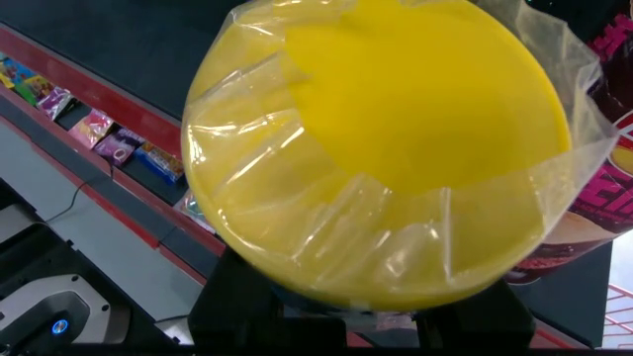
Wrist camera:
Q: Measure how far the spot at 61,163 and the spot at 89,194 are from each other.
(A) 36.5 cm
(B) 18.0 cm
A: B
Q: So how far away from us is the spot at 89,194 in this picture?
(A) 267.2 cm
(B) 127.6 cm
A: B
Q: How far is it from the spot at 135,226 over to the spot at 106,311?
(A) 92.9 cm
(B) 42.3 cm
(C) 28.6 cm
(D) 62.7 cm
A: A
